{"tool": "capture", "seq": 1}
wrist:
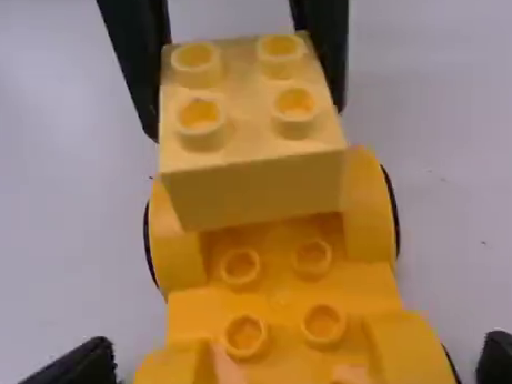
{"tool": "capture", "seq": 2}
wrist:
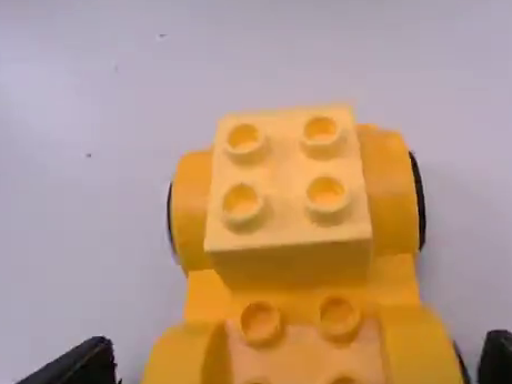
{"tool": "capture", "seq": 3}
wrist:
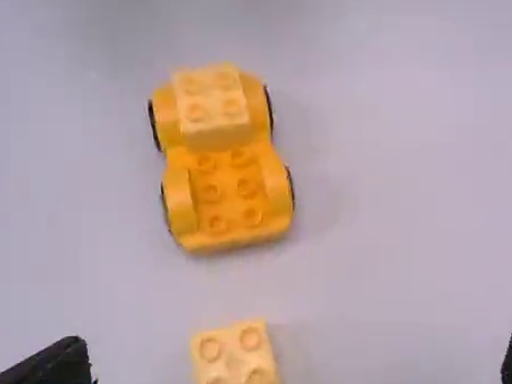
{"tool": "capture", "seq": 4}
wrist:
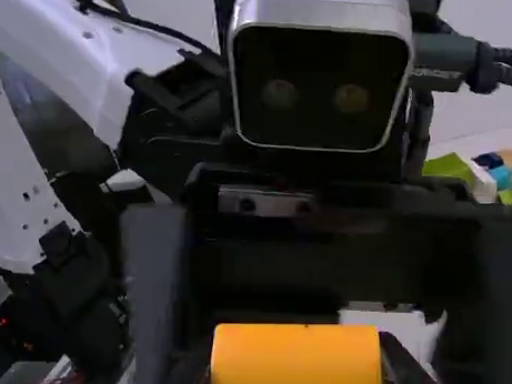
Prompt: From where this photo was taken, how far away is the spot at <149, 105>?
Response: about 0.231m

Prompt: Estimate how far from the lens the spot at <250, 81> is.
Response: about 0.106m

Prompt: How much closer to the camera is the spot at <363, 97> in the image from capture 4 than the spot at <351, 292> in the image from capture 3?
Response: 0.096m

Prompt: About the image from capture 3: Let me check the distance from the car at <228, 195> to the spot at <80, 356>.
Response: about 0.114m

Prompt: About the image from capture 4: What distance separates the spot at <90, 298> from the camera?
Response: about 0.457m

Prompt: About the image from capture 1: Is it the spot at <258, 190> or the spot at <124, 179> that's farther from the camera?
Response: the spot at <124, 179>

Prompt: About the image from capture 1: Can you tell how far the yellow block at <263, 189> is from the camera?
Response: about 0.080m

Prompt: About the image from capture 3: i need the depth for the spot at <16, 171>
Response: about 0.233m

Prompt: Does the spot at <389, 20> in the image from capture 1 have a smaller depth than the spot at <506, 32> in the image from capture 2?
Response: nope

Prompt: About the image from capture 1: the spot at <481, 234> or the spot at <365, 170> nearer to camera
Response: the spot at <365, 170>

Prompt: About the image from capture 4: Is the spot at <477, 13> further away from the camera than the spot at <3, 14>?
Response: yep

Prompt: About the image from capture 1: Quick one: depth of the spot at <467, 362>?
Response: about 0.098m

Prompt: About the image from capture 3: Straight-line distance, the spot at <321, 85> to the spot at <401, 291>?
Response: about 0.127m

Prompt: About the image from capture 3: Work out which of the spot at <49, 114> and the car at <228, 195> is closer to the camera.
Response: the car at <228, 195>

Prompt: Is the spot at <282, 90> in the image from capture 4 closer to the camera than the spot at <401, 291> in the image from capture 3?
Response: yep

